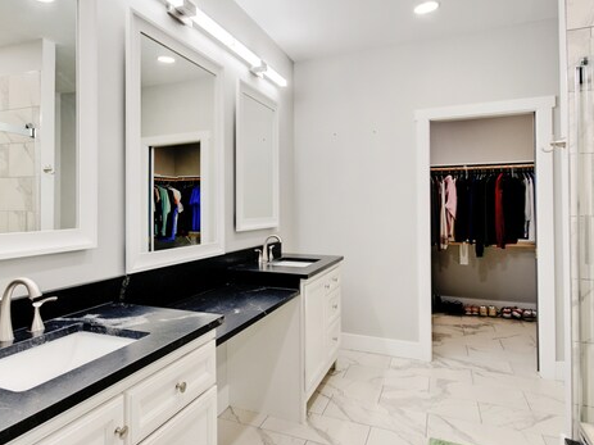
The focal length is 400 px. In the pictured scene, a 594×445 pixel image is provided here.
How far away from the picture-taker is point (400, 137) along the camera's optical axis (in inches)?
138

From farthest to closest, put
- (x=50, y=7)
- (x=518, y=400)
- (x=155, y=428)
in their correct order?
(x=518, y=400)
(x=50, y=7)
(x=155, y=428)

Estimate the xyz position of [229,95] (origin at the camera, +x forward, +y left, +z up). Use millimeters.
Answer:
(2635, 470, 871)

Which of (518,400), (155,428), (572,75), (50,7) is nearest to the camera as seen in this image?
(155,428)

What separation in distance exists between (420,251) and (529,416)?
132cm

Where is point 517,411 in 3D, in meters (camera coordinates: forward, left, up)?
(2.70, -1.39, -1.19)

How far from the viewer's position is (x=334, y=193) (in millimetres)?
3742

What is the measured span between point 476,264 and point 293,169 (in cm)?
274

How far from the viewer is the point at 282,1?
107 inches

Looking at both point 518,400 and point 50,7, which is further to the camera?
point 518,400

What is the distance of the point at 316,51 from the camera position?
11.8 feet

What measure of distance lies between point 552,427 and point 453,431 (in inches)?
23.5

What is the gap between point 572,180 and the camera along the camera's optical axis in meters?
2.10

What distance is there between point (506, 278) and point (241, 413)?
3.76 meters

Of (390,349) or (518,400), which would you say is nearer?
(518,400)

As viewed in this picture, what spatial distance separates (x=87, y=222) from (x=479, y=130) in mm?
4546

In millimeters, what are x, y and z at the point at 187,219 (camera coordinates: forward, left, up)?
(2205, 624, 18)

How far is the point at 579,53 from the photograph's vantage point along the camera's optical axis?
2.05m

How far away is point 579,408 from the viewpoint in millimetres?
2108

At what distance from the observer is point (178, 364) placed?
1243 mm

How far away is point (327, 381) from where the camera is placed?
3057 millimetres

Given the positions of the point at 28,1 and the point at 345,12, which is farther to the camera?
the point at 345,12

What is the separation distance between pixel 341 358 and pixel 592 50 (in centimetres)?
275
